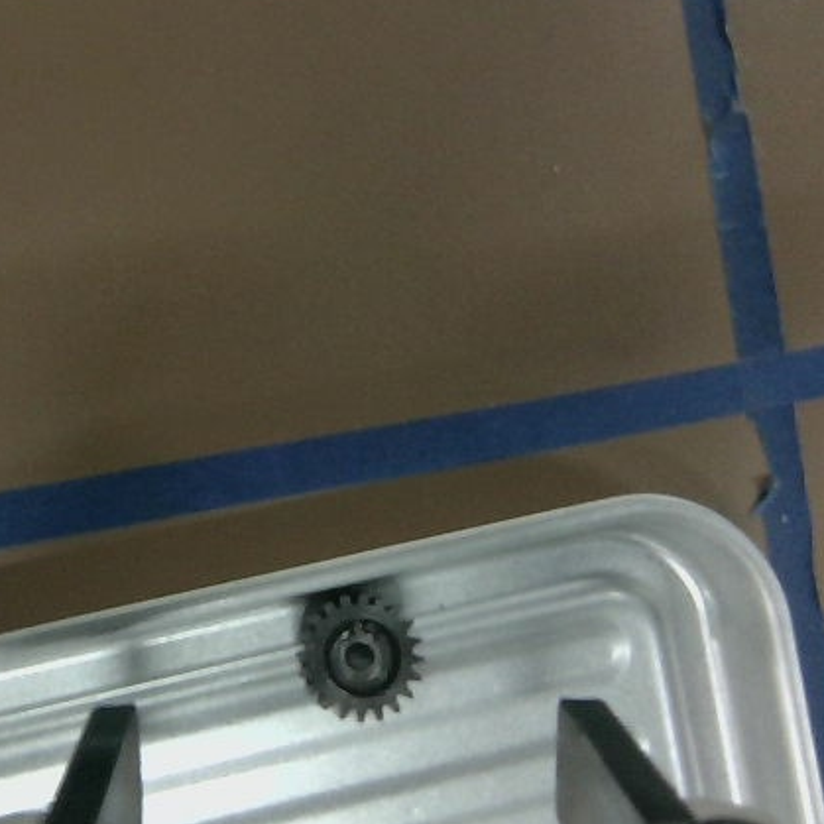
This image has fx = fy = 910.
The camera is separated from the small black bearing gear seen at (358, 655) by 16cm.
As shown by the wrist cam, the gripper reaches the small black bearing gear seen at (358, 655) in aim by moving up.
